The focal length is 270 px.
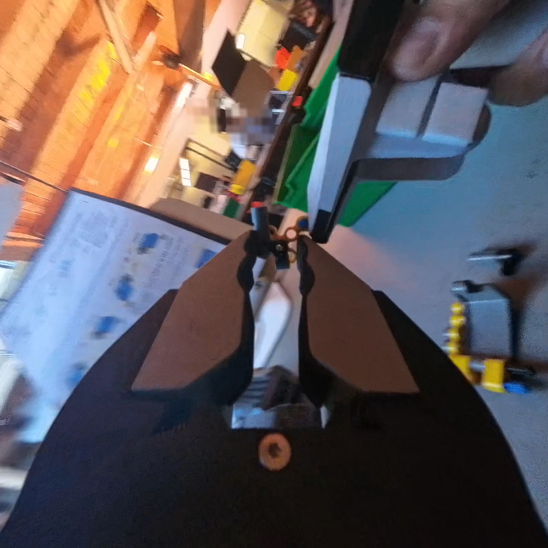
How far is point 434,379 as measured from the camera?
0.220 feet

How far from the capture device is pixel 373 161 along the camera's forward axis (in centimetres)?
13.2

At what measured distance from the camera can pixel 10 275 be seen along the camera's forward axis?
15.880ft

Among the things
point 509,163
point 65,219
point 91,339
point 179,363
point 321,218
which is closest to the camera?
point 179,363

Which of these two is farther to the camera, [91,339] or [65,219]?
[65,219]

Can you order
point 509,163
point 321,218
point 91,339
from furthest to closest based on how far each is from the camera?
1. point 91,339
2. point 509,163
3. point 321,218

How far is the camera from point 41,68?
3.30 metres

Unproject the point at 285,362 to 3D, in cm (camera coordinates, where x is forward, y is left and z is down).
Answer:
(36.0, -1.6, 11.3)

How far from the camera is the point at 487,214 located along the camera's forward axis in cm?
17.6

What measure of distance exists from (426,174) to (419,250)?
0.347ft

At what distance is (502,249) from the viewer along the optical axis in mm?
152

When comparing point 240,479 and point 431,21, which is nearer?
point 240,479

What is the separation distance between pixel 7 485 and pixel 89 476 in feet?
25.53

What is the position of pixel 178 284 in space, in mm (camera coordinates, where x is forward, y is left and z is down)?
(389, 136, 13)

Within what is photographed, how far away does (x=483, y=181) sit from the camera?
18.7 centimetres

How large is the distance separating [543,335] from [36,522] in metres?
0.18

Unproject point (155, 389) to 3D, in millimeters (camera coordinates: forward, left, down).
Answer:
(66, 28, 27)

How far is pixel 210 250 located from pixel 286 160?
0.17 meters

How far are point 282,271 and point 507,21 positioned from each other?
0.45 metres

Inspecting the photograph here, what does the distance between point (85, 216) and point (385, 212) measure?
0.49 m

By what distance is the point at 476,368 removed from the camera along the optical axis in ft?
0.46

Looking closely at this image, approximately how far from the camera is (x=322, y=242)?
127 mm

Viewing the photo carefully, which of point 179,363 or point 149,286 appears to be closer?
point 179,363
